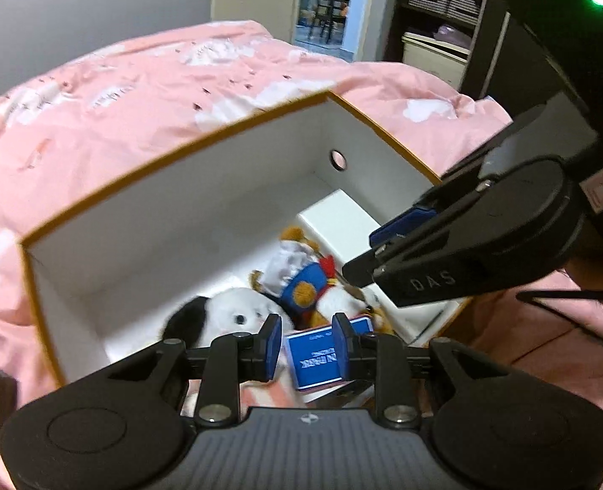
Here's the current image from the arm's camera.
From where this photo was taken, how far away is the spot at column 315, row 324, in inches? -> Depth: 8.7 inches.
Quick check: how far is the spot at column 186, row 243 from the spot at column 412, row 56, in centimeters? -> Roughly 211.0 centimeters.
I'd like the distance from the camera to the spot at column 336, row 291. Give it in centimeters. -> 22.9 centimeters.
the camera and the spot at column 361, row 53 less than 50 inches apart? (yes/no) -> no
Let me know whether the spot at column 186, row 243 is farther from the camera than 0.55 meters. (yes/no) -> no
